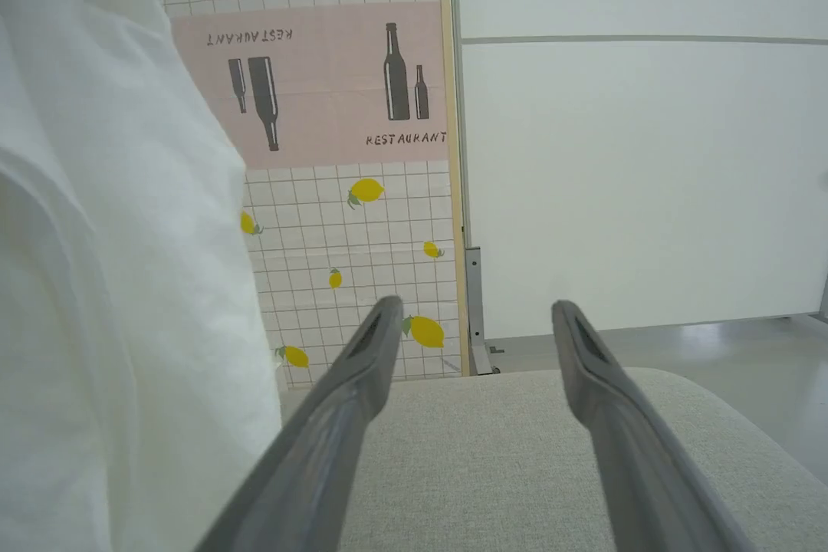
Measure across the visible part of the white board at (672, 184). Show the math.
Actual size ≈ 78.3 cm
Endpoints: (668, 41), (676, 323)
Size in pixels = √((676 − 668)² + (323 − 41)²) = 282 px
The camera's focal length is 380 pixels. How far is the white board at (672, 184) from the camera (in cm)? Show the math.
Depth = focal length × actual size ÷ size in pixels = 380 × 78.3 ÷ 282 = 105.5 cm
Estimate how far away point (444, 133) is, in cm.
80.4
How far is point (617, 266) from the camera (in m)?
1.091
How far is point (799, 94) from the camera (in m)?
0.976
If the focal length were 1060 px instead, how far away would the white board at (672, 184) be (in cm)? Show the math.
Depth = focal length × actual size ÷ size in pixels = 1060 × 78.3 ÷ 282 = 294.3 cm
